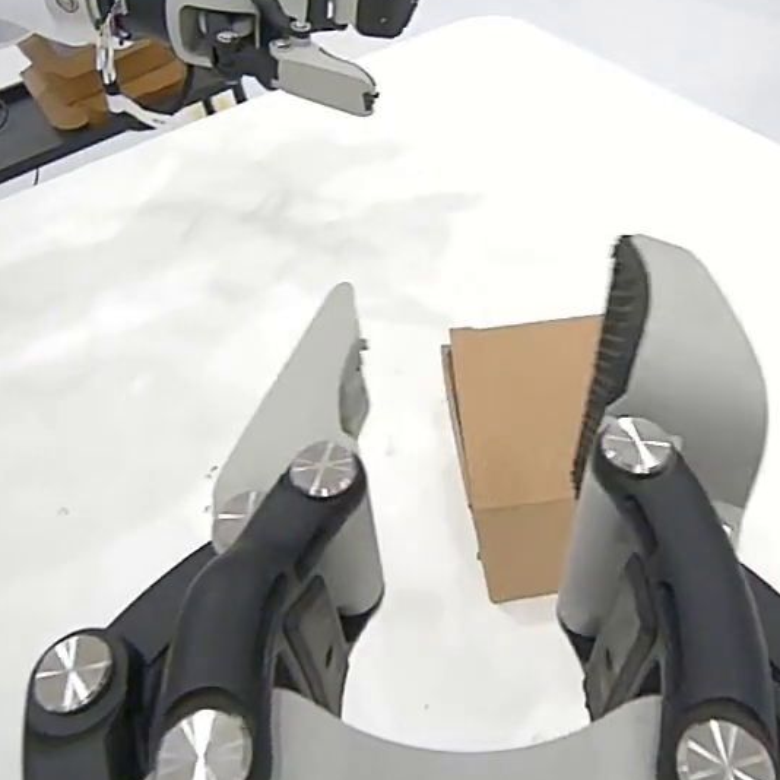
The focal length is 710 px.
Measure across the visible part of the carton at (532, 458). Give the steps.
Physical size ≈ 11.1 cm
Edge pixels: (520, 323), (545, 595)
Apparent size = √((545 - 520)² + (595 - 323)²) = 273 px
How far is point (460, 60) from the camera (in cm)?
63.7
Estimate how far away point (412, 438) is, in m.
0.360
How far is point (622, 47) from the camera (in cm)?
203.6
